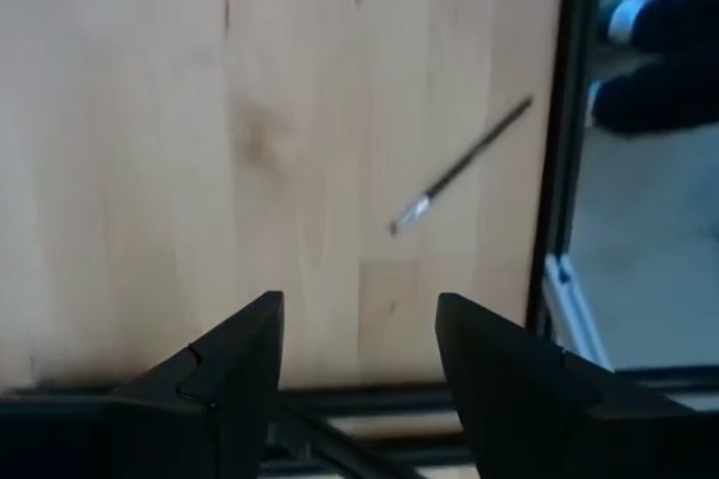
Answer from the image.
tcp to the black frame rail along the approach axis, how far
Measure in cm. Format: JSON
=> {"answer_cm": 24.4}
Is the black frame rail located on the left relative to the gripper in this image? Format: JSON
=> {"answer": false}
